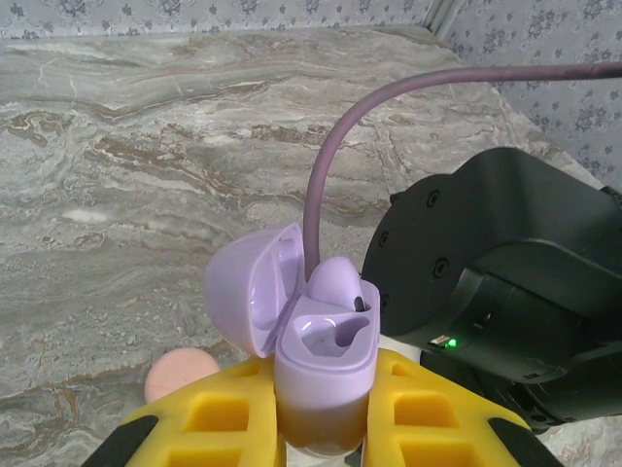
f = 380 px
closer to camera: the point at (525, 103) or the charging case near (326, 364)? The charging case near (326, 364)
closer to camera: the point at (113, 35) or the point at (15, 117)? The point at (15, 117)
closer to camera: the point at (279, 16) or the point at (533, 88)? The point at (279, 16)
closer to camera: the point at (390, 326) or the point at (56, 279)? The point at (390, 326)
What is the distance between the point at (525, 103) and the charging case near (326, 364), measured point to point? 807 mm
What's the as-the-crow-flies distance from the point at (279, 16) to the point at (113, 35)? 250 mm
